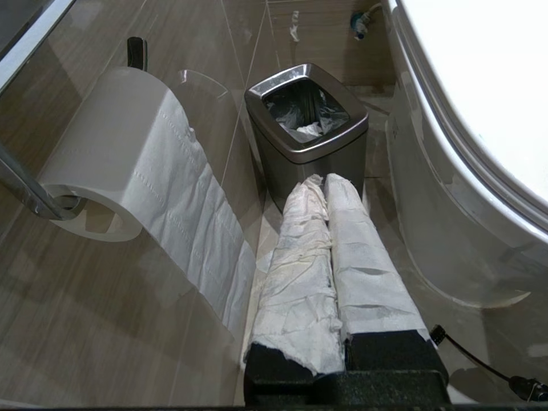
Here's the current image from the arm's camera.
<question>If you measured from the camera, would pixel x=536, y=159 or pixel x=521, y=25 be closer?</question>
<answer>Going with pixel x=536, y=159.</answer>
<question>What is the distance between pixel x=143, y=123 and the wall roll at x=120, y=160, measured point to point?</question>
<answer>About 3.2 centimeters.</answer>
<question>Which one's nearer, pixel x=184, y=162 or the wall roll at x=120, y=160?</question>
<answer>The closer one is the wall roll at x=120, y=160.</answer>
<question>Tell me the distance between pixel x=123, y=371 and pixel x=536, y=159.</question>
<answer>Approximately 46.8 centimeters.</answer>
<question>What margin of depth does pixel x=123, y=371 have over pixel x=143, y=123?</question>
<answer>13.1 centimeters more distance.</answer>
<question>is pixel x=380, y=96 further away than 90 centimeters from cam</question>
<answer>Yes</answer>
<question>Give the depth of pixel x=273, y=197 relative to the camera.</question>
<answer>I'd estimate 94.1 centimeters.</answer>
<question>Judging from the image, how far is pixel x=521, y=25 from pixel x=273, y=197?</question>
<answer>Close to 61.7 centimeters.</answer>
